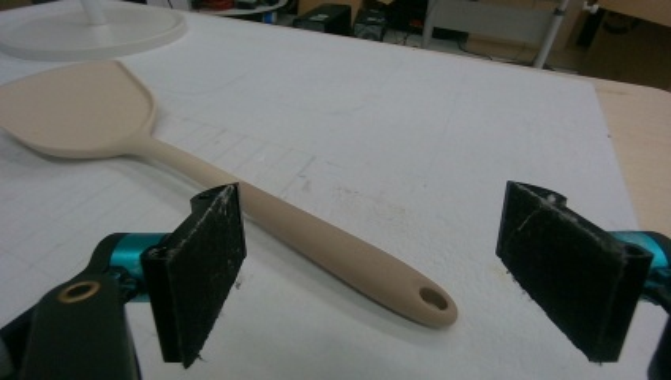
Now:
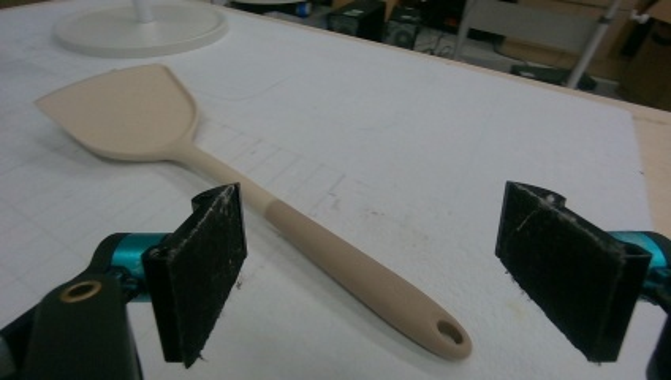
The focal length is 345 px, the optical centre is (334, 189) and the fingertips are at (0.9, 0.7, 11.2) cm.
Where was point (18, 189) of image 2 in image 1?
out of view
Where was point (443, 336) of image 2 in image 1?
[427, 303]
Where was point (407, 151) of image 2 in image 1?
[378, 130]
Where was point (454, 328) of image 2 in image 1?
[439, 294]
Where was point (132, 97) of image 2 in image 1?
[81, 93]
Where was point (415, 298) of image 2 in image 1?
[395, 267]
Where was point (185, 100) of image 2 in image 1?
[142, 95]
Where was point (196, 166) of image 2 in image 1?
[157, 159]
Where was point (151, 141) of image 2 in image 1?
[104, 137]
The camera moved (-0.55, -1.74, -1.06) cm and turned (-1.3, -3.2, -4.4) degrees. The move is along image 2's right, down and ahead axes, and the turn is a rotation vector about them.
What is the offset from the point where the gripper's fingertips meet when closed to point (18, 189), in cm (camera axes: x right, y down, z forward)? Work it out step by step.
In image 1: out of view, so can't triangulate
Depth by eye ≈ 22.1 cm
Right of the camera ≈ -20.5 cm
Down from the camera ≈ 0.0 cm
From the fingertips = (right, down, depth) − fingertips = (-20.5, 0.0, 22.1) − (0.9, 0.7, 11.2) = (-21.4, -0.7, 10.9) cm
Between the fingers? no
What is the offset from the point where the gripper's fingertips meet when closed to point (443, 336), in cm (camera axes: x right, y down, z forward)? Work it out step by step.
In image 1: (427, 303)
Lens distortion: small
Without the rotation = (427, 303) rotated by (1.3, 3.2, 4.4) degrees = (438, 304)
Disparity in y = 304 − 336 = -32 px
Pixels from centre = 304 − 189 = 115 px
Depth = (focal length × move down − pixels from centre × move ahead) / disparity = (345 × (-1.74) − 115 × (-1.06)) / (-32) = (-600.3 − (-121.9)) / (-32) = -478.4 / (-32) = 14.9 cm
Right of the camera = (x − centre x) × depth / focal length = (443 − 334) × 14.9 / 345 = 4.7 cm
Down from the camera = (y − centre y) × depth / focal length = (336 − 189) × 14.9 / 345 = 6.3 cm
From the fingertips = (right, down, depth) − fingertips = (4.7, 6.3, 14.9) − (0.9, 0.7, 11.2) = (3.8, 5.6, 3.7) cm
Between the fingers? no
